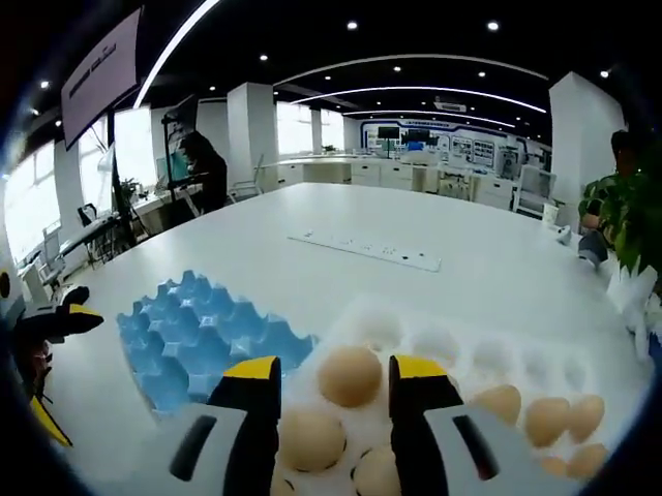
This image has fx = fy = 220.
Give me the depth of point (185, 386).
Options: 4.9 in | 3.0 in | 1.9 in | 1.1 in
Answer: 4.9 in
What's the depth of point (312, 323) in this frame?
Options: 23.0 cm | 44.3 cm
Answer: 23.0 cm
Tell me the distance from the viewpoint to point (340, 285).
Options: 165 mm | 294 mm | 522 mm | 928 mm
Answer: 294 mm
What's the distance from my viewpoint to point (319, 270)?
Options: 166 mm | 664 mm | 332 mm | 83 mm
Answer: 332 mm
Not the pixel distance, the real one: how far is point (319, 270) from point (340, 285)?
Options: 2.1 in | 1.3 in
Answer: 2.1 in
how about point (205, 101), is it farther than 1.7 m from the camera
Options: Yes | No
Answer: Yes
